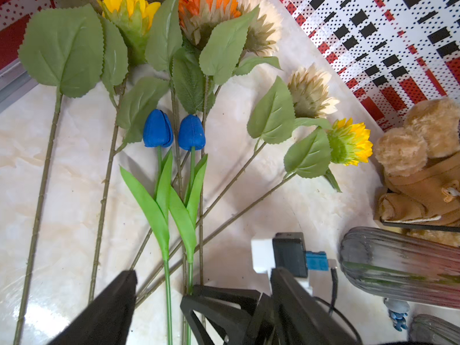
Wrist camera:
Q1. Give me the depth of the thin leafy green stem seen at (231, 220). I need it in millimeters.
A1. 278 mm

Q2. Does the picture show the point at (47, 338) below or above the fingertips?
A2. below

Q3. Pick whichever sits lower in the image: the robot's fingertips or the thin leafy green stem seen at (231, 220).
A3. the robot's fingertips

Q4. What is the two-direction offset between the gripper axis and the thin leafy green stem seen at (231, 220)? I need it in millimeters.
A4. 41 mm to the right; 98 mm down

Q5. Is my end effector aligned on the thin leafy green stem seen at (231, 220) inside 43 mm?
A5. no

